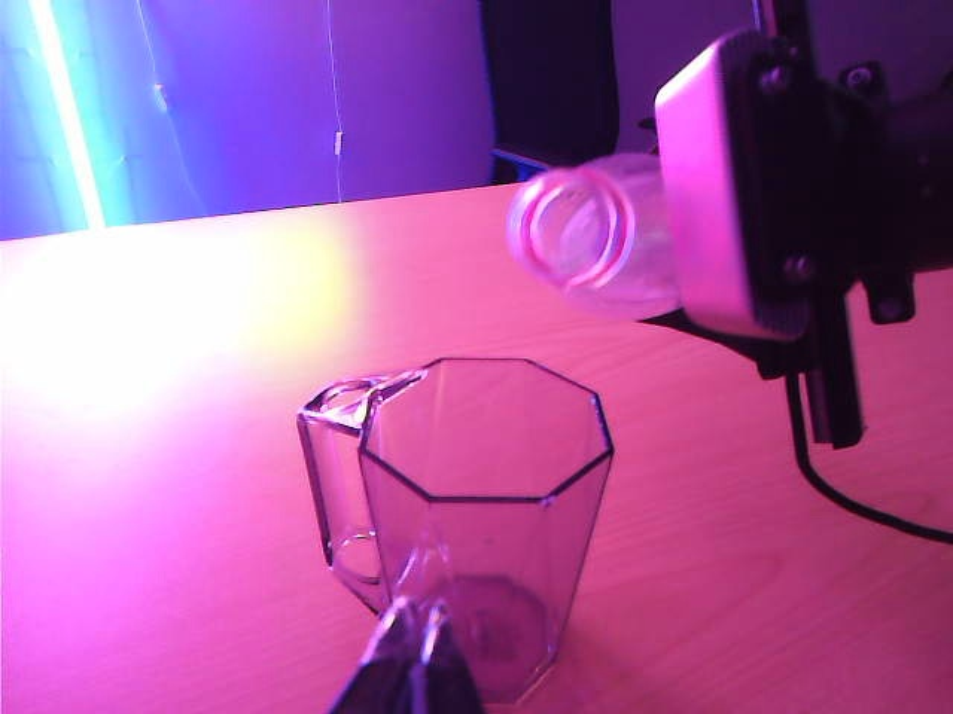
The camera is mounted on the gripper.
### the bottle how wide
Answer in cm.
5

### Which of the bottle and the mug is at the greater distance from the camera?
mug

